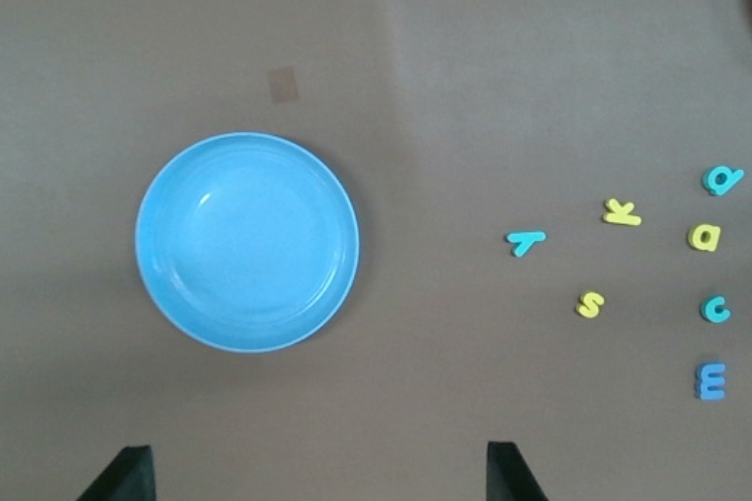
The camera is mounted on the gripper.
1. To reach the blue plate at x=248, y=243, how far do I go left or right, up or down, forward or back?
9.2 centimeters to the left, 2.9 centimeters up, 36.0 centimeters forward
